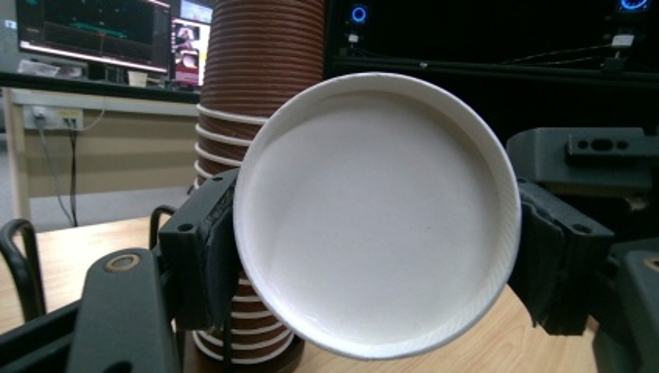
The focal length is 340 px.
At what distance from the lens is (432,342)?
0.264 ft

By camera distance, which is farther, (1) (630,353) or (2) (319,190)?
(2) (319,190)

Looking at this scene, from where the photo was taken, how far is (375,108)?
94 millimetres

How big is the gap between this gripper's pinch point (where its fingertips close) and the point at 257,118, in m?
0.114

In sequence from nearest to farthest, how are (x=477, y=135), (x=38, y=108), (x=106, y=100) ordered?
(x=477, y=135)
(x=38, y=108)
(x=106, y=100)

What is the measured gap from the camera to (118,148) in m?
1.412

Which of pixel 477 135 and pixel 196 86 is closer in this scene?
pixel 477 135

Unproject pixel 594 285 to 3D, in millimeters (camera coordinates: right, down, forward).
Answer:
(56, 21, 70)

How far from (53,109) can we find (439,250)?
60.81 inches

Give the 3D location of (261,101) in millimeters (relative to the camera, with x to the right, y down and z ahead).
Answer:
(-40, -51, 202)

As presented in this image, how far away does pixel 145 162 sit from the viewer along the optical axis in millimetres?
1512

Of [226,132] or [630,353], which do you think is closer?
[630,353]

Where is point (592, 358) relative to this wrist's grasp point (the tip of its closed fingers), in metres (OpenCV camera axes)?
(0.259, 0.168, 0.229)

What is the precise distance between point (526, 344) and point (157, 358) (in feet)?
1.351

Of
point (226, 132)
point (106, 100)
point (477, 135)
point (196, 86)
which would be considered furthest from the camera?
point (196, 86)

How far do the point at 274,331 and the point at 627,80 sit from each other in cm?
122.8

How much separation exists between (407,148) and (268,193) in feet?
0.134

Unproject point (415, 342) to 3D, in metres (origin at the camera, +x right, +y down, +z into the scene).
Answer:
(0.021, 0.038, 0.082)

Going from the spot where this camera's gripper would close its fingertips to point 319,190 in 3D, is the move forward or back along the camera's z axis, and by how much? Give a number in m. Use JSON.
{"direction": "back", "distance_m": 0.019}

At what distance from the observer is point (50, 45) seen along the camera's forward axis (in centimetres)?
142.1

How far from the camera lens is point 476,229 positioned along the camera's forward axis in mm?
90

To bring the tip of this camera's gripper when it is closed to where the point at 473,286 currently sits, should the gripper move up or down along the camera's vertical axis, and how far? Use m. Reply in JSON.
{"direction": "down", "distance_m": 0.018}

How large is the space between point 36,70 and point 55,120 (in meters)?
0.405

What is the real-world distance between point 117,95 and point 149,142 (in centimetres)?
50.7

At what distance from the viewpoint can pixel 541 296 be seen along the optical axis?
78 millimetres

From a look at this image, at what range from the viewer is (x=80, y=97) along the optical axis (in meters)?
1.260

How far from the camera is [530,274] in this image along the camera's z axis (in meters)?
0.083
